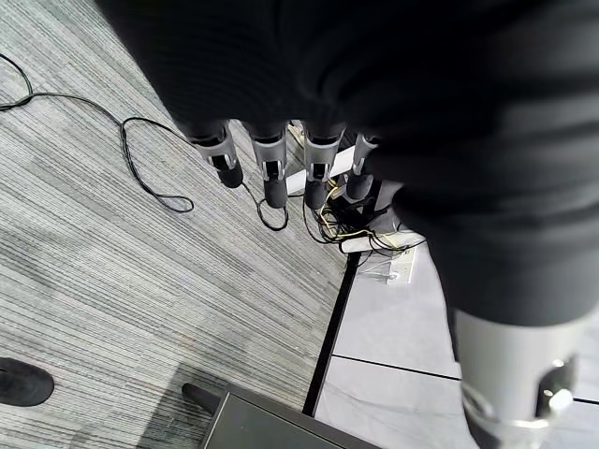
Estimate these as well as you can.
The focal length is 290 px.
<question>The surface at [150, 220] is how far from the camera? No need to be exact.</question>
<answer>About 0.70 meters.</answer>
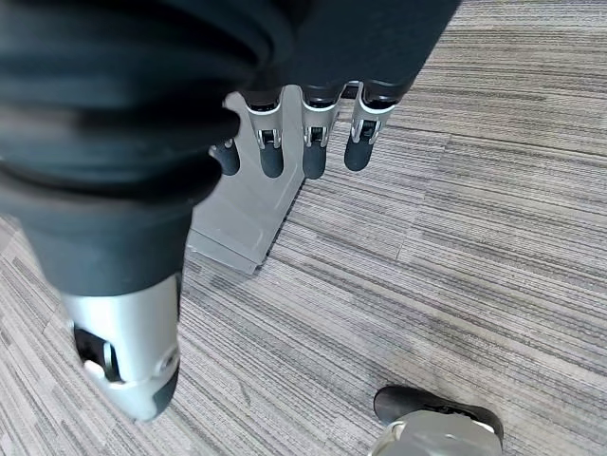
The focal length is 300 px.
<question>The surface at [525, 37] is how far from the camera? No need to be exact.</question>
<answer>About 0.66 meters.</answer>
